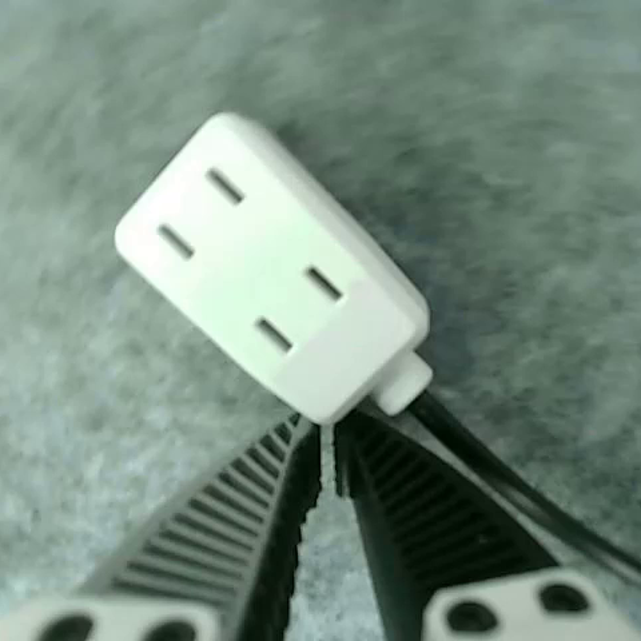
In reality, the small white plug at pixel (241, 239) is 3.0 cm wide.
Measured end to end, the small white plug at pixel (241, 239) is approximately 5.4 cm.
